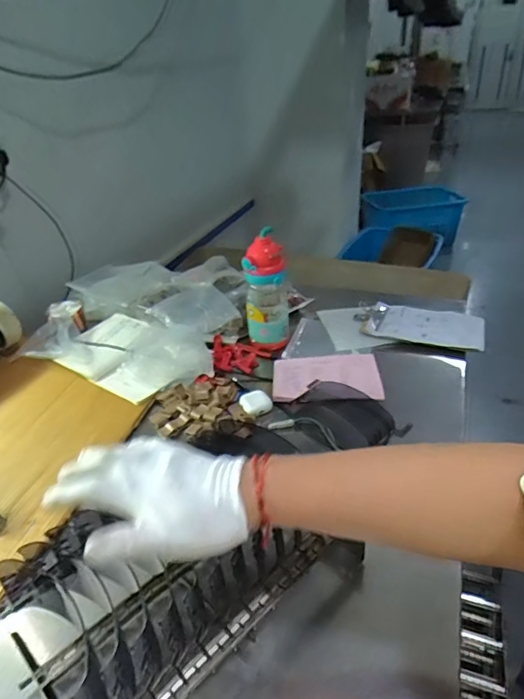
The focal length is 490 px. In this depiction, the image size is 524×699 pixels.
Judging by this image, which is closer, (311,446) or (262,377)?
(311,446)

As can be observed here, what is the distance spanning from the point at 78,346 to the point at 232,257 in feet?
3.51

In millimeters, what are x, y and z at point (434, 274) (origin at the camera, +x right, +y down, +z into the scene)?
(625, -270, 1768)

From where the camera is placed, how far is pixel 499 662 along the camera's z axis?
3.320 ft

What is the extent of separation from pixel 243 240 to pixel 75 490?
1535 mm

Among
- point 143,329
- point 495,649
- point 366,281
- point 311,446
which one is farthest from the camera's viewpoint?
point 366,281

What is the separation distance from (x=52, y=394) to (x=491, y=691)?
99.2cm

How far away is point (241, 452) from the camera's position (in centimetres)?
70.8

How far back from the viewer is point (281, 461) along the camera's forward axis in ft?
1.25

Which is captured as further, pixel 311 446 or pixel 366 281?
pixel 366 281

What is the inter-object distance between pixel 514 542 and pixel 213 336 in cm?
65.9

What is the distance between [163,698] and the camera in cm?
37.8

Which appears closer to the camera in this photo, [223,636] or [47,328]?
[223,636]

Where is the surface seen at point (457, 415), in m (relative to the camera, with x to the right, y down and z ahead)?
(0.300, 0.101, 0.751)

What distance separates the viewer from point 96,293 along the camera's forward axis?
101.4 centimetres

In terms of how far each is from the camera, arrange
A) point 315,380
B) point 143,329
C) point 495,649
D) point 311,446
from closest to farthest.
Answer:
1. point 311,446
2. point 315,380
3. point 143,329
4. point 495,649

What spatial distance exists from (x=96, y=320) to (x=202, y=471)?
27.78 inches

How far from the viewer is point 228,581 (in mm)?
429

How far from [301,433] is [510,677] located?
0.86m

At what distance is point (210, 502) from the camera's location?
360mm

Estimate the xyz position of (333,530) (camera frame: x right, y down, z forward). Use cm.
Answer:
(5.5, 13.9, 37.5)

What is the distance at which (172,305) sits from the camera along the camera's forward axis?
940mm

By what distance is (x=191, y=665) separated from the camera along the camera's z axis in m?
0.39
